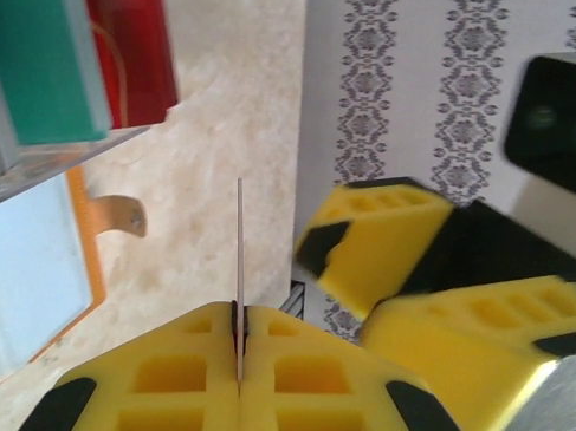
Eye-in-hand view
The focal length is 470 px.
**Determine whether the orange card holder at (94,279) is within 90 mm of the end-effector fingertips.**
No

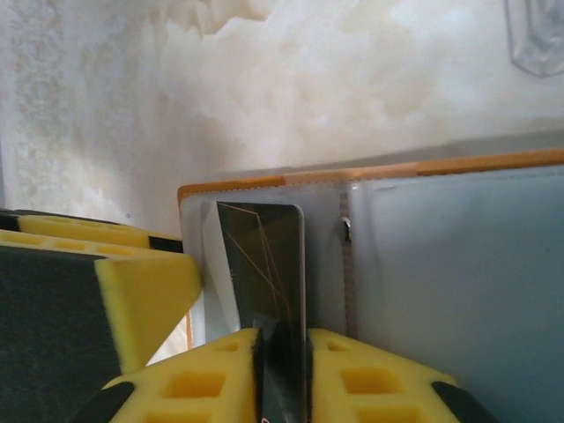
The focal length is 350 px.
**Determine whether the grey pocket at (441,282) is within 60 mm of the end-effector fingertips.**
Yes

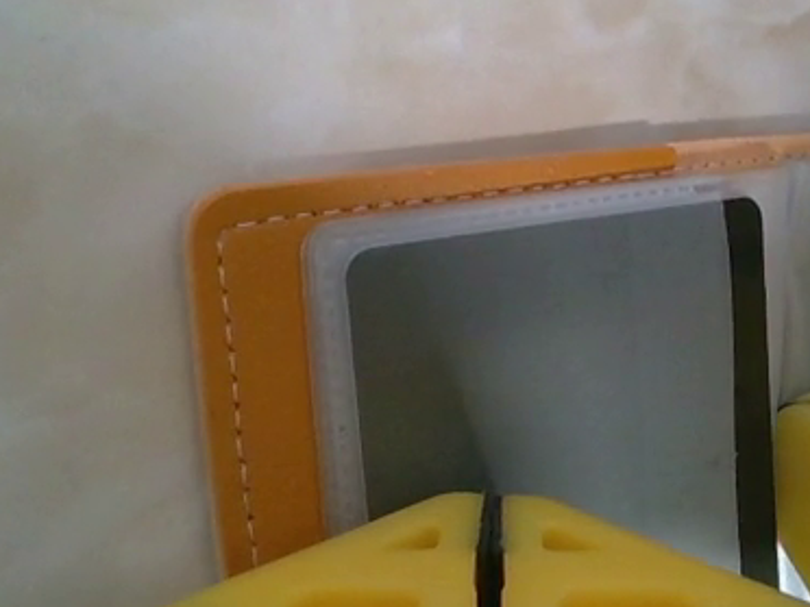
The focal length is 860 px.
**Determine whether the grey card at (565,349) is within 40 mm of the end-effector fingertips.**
Yes

